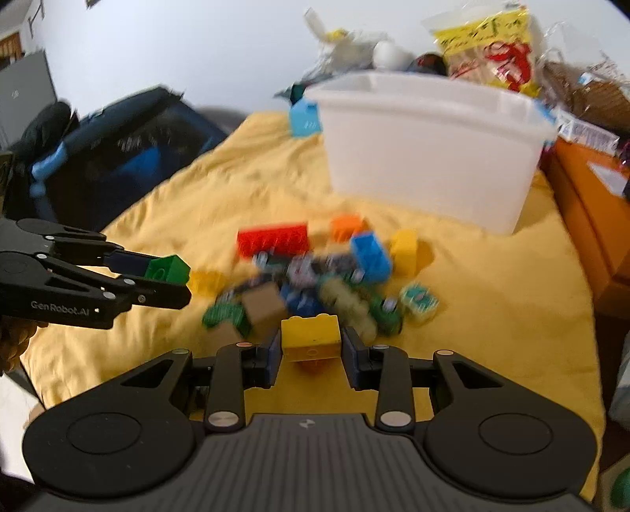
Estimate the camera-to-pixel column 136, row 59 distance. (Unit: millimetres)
In camera coordinates, pixel column 136, row 59 has a depth of 855mm.
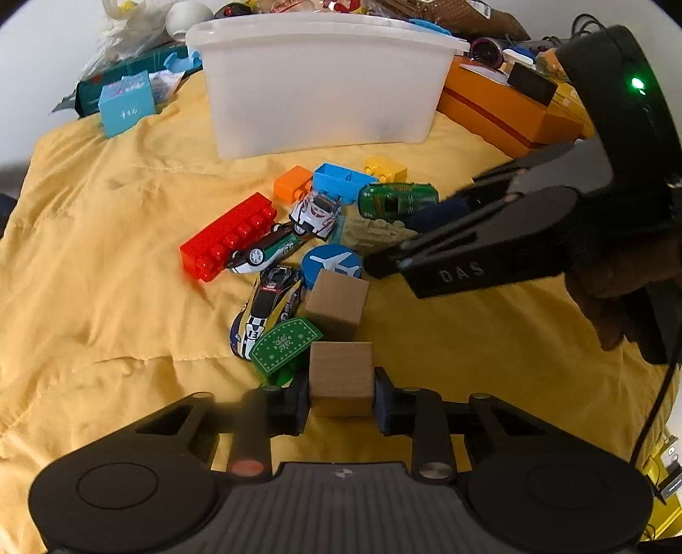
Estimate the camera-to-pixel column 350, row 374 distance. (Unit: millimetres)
In camera coordinates, pixel column 350, row 374 has a depth of 126mm.
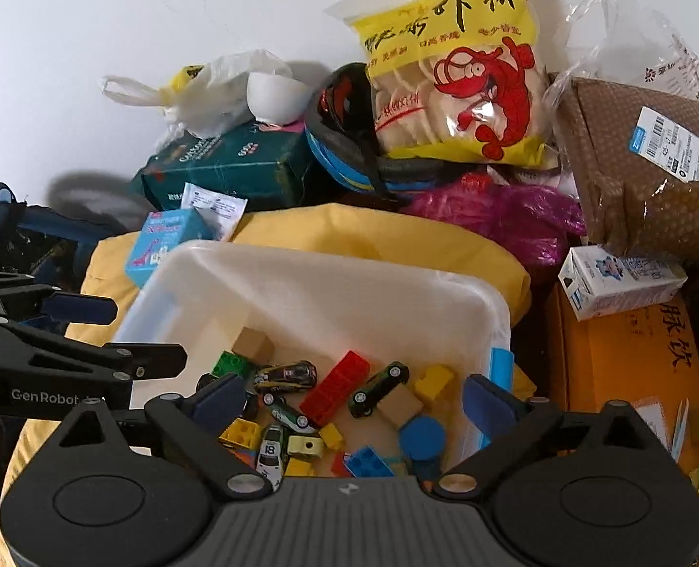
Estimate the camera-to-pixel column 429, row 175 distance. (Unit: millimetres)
In camera coordinates, pixel column 429, row 175 has a depth of 385mm.
